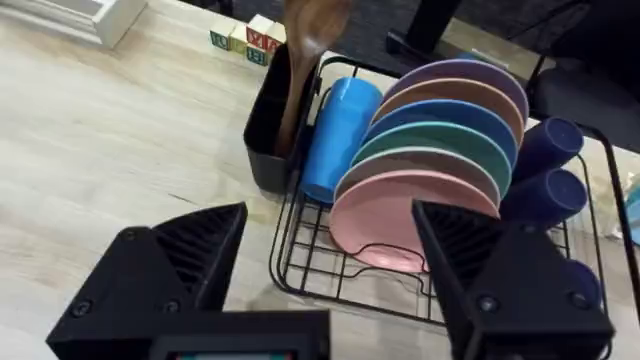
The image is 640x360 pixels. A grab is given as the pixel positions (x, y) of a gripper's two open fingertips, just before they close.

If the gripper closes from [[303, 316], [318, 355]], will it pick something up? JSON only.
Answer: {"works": false, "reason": "misses"}

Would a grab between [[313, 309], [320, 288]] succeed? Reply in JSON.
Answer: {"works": true}

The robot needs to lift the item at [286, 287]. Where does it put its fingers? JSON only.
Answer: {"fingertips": [[352, 318], [358, 294]]}

